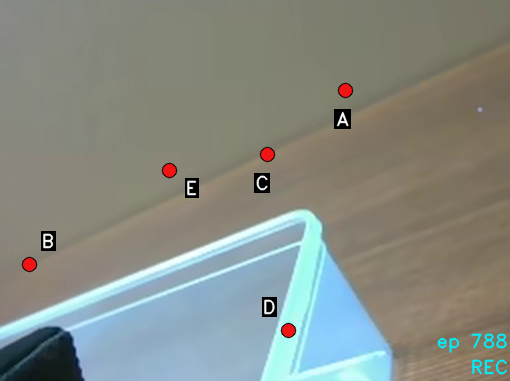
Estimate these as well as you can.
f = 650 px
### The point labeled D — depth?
Approximately 26.5 centimeters

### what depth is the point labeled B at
Approximately 89.4 centimeters

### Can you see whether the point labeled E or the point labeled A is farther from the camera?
The point labeled E

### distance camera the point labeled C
Approximately 70.2 centimeters

